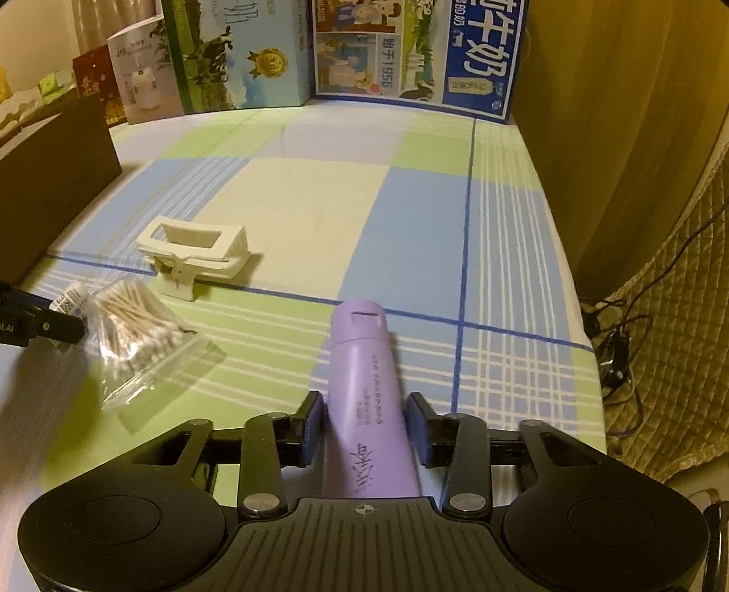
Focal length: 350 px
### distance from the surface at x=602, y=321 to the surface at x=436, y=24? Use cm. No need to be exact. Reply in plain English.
The distance separating the surface at x=602, y=321 and the surface at x=436, y=24 is roughly 58cm.

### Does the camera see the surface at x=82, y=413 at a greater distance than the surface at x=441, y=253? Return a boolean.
False

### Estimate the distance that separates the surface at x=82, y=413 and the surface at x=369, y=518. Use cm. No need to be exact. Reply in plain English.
Measured in 3D, the distance from the surface at x=82, y=413 to the surface at x=369, y=518 is 20cm.

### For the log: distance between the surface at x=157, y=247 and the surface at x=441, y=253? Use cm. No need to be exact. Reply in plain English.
The direct distance between the surface at x=157, y=247 and the surface at x=441, y=253 works out to 20cm.

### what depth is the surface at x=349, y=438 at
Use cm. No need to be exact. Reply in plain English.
In camera coordinates, the surface at x=349, y=438 has a depth of 11cm.

